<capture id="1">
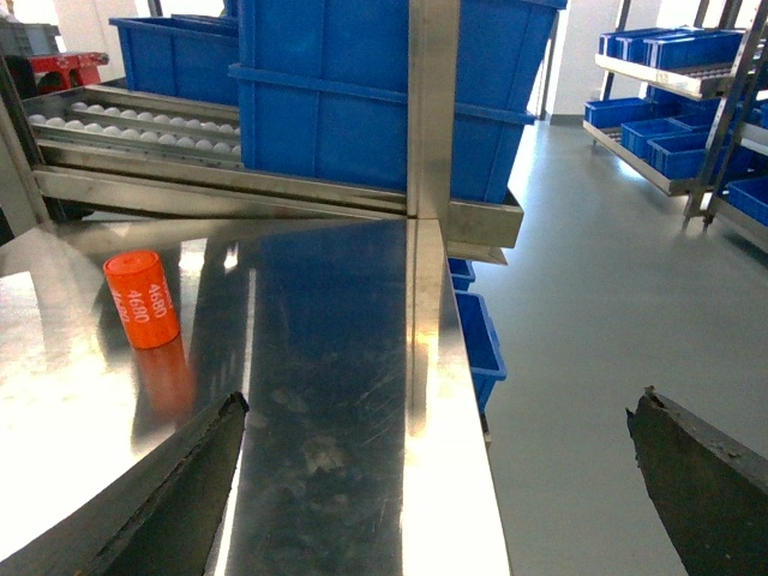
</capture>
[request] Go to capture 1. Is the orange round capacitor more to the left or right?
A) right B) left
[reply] B)
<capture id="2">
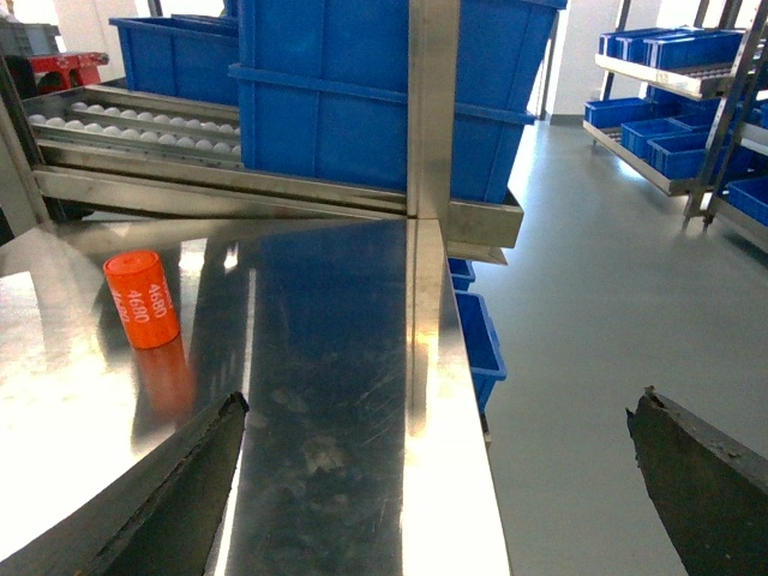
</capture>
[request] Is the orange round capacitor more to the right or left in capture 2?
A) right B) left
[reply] B)
